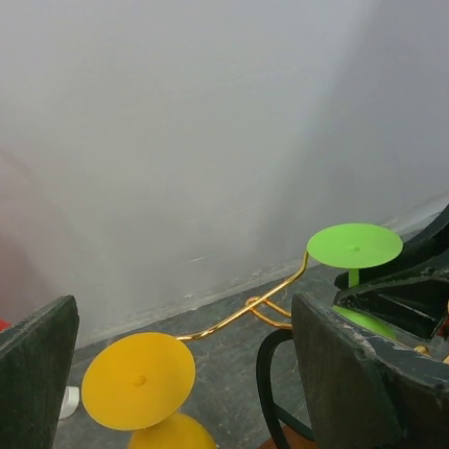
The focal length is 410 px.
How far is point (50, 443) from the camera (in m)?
0.119
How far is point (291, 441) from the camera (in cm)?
45.6
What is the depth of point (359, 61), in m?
0.530
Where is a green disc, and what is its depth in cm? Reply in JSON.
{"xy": [353, 244], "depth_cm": 34.7}
